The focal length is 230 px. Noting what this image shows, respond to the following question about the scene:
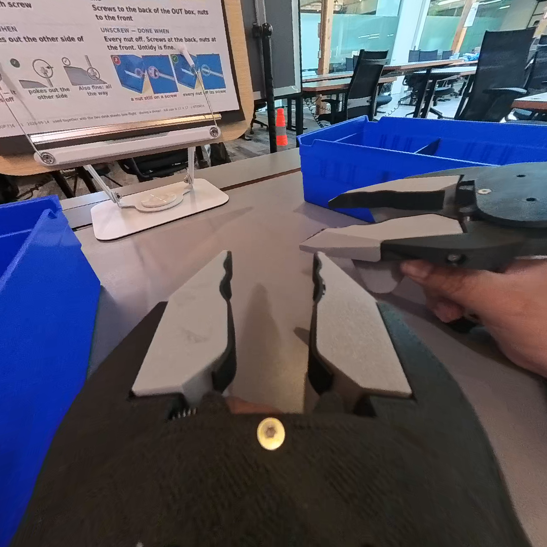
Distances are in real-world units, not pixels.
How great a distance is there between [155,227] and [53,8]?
236 millimetres

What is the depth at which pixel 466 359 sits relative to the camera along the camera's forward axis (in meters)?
0.181

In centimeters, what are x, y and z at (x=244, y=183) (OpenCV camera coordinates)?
(-6.3, -19.4, 49.6)

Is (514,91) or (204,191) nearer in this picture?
(204,191)

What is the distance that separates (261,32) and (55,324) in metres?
0.853

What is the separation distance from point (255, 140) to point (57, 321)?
4582 millimetres

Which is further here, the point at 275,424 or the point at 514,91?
the point at 514,91

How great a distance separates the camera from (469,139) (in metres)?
0.358

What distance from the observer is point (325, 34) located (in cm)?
454.4

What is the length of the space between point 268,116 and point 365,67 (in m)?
2.390

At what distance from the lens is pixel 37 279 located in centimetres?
15.4

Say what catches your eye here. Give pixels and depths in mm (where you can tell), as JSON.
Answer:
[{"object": "instruction sheet", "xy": [118, 68], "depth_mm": 258}, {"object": "grey table", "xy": [260, 225], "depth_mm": 358}, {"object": "orange cone", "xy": [280, 126]}, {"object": "white stand", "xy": [159, 204], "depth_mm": 408}]

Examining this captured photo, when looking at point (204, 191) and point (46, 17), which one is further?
point (204, 191)

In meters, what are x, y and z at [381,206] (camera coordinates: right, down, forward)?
(0.093, -0.058, 0.199)

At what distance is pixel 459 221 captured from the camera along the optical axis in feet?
0.440

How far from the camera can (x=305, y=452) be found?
0.047m

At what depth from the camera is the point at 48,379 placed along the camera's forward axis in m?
0.140

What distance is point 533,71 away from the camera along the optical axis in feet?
6.941
